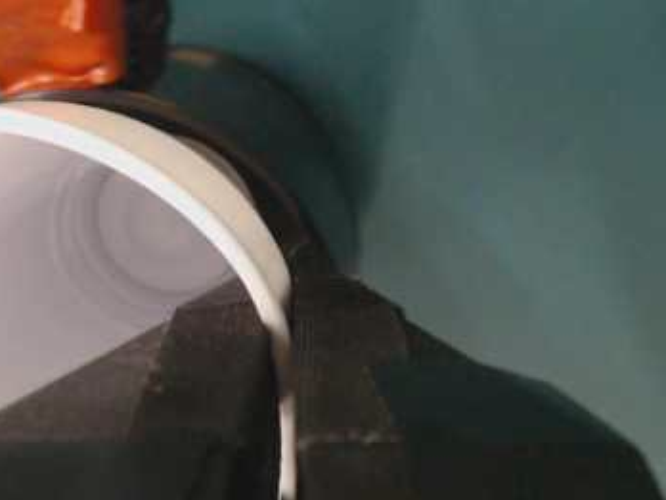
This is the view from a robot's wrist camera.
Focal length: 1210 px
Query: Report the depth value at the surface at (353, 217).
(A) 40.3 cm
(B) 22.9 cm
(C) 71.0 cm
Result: B
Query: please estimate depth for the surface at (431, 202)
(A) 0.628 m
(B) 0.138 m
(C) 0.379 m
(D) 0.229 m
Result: D
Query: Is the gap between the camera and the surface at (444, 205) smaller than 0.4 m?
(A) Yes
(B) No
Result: A
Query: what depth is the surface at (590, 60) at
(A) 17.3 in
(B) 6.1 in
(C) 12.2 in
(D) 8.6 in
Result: D
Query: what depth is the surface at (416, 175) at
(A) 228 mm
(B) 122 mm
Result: A
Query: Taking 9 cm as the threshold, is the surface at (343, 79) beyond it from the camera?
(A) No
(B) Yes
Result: B
